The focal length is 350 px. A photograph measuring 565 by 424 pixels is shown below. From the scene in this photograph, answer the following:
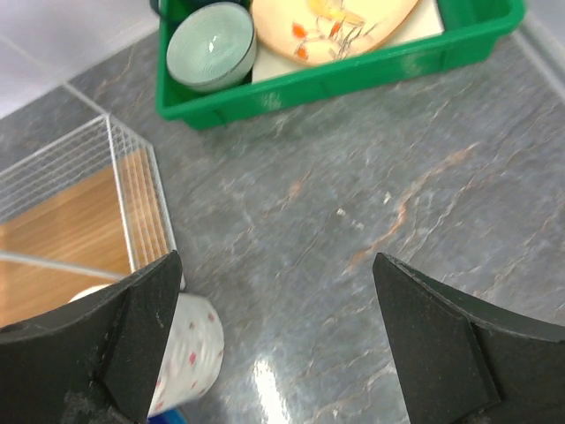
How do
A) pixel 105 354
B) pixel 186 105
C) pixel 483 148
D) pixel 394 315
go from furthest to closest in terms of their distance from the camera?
pixel 186 105
pixel 483 148
pixel 394 315
pixel 105 354

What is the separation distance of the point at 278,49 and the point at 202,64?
0.305ft

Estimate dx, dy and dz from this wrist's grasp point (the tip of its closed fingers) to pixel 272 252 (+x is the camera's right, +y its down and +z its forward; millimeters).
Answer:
(-7, 21, 217)

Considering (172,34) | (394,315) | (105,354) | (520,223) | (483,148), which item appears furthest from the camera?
(172,34)

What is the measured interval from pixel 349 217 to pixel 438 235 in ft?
0.279

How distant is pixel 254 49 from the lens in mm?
389

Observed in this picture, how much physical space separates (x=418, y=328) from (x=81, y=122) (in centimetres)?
56.0

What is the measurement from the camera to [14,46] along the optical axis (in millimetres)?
503

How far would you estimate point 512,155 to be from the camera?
322 millimetres

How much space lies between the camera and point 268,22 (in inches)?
16.32

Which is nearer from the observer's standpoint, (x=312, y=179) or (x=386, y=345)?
(x=386, y=345)

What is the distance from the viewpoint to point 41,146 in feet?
1.712

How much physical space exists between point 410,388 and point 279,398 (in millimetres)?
249

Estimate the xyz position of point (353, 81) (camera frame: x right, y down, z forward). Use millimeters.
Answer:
(77, -139, 366)

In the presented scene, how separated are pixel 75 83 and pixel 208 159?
300 millimetres

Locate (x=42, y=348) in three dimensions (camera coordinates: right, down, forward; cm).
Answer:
(-4.4, 2.5, 6.3)

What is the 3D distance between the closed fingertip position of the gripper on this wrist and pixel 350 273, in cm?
20.3

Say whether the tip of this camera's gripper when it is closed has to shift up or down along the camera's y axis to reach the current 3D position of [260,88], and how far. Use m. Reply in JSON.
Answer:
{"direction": "up", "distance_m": 0.148}

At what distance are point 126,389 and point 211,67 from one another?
386 mm

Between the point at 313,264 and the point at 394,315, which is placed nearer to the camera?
the point at 394,315

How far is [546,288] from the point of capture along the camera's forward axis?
286 millimetres

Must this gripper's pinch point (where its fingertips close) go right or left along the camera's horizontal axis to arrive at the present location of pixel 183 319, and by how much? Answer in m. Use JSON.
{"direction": "left", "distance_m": 0.083}

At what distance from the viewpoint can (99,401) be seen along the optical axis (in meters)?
0.082

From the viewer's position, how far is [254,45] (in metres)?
0.386

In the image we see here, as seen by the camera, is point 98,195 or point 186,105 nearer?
point 186,105

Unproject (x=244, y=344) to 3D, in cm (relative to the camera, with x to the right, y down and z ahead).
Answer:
(-3.7, 13.3, 34.7)

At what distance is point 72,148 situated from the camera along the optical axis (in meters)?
0.496
